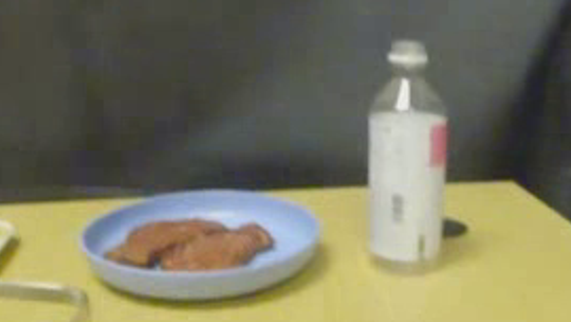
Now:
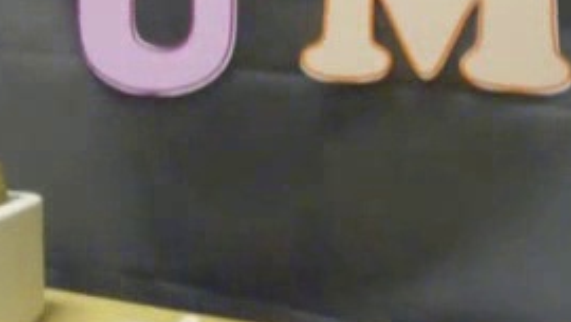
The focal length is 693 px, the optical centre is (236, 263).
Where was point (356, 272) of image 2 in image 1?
[127, 138]
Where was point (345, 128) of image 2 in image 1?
out of view
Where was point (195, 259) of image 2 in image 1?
out of view
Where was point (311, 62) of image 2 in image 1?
out of view
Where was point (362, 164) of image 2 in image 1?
[112, 23]
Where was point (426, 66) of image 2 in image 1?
out of view
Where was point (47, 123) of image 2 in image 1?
out of view
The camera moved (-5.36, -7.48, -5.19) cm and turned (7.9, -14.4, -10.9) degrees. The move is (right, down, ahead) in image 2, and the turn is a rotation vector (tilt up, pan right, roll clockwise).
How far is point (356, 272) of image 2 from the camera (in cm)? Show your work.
In image 1: (127, 138)
Lens distortion: too large to triangulate
Depth ≈ 90.2 cm
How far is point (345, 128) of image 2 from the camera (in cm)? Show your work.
In image 1: out of view, so can't triangulate
Depth ≈ 86.1 cm
